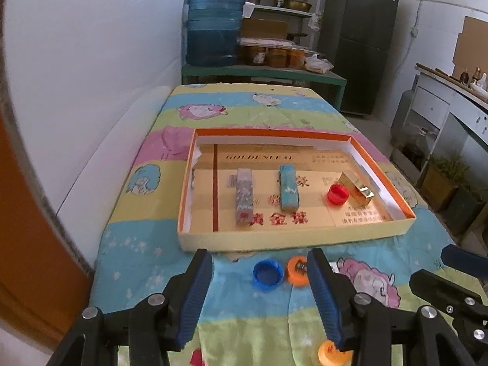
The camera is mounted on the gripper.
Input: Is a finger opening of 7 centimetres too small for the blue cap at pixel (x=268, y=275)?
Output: no
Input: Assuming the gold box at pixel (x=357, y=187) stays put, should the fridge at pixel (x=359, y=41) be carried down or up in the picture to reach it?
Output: down
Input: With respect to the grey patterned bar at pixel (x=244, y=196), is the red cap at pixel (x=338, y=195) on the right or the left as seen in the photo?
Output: right
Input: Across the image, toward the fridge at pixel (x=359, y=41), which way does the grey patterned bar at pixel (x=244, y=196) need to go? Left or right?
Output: right
